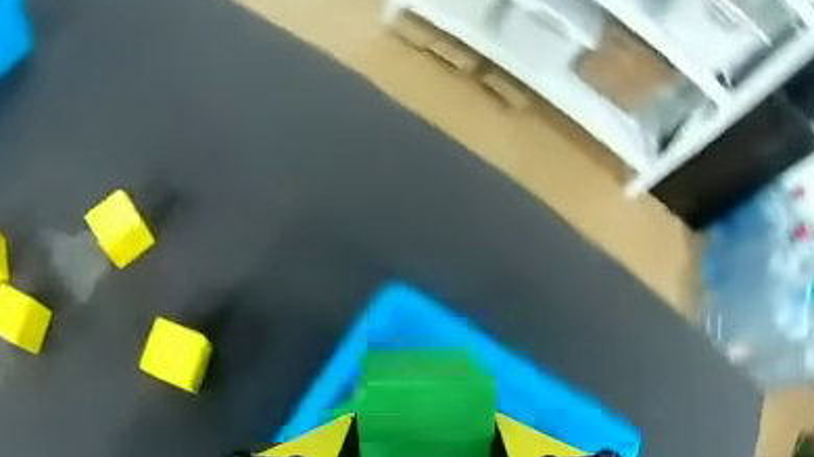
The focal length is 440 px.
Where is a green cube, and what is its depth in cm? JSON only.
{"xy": [422, 405], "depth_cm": 10.3}
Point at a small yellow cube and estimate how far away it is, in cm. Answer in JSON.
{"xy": [122, 232], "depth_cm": 20.9}
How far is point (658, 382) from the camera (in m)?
0.32
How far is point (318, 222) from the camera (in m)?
0.28
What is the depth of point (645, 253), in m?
1.39
